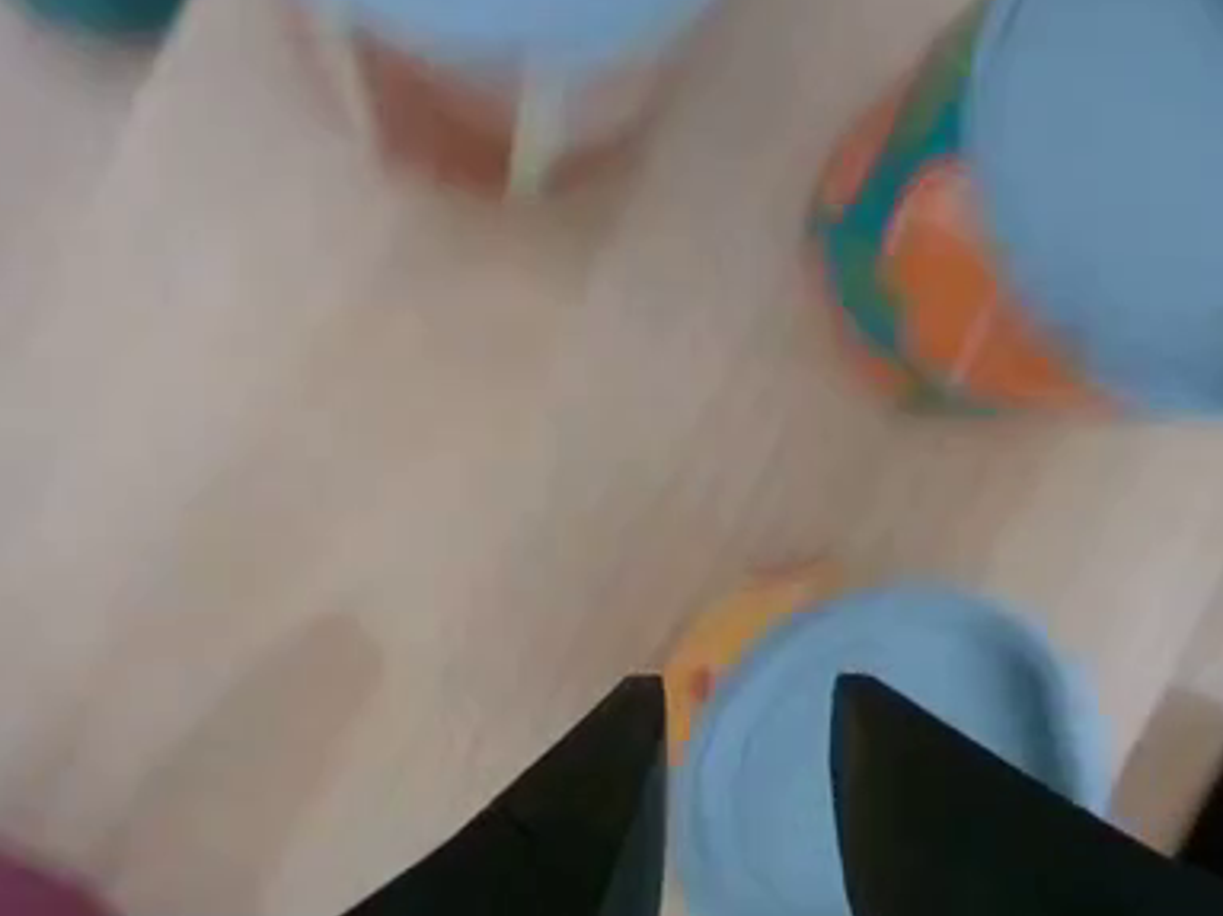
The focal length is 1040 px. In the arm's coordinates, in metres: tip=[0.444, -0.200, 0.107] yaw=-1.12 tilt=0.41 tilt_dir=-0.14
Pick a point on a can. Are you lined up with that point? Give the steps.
Can: at (1131, 205)
Spot straight below the gripper: (623, 649)
Error right in the image ≈ 0.052 m
Error up in the image ≈ 0.058 m
Image right, in the arm's axes = (cos(yaw), sin(yaw)) = (cos(-1.12), sin(-1.12)) = (0.436, -0.900)
Image up, in the arm's axes = (-sin(yaw), cos(yaw)) = (0.900, 0.436)
Move = error right × image right + error up × image up = 0.052 × (0.436, -0.900) + 0.058 × (0.900, 0.436) = (0.075, -0.022) m
Goal = tip + move = (0.444, -0.200) + (0.075, -0.022) = (0.519, -0.222) m
Distance to move = √(0.075² + (-0.022)²) = 0.078 m
Lined up (within 0.02 m)? 0.078 ≥ 0.02, so no
